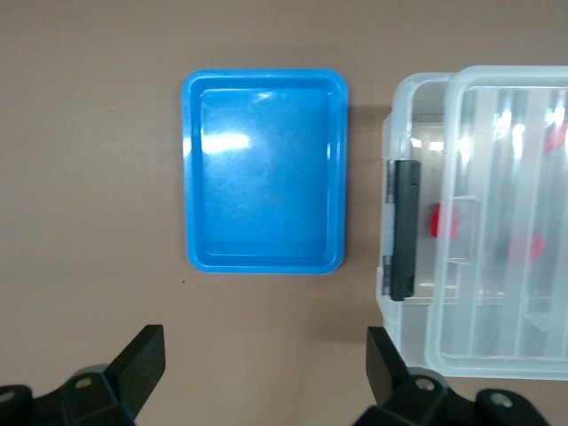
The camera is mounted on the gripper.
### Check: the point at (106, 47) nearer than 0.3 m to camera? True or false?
False.

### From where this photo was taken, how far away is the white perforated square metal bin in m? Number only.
Can't see any white perforated square metal bin.

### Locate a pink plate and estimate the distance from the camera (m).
No pink plate in view.

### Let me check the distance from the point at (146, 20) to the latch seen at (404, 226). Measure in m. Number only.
0.519

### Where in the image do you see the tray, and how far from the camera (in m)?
(264, 169), 0.589 m

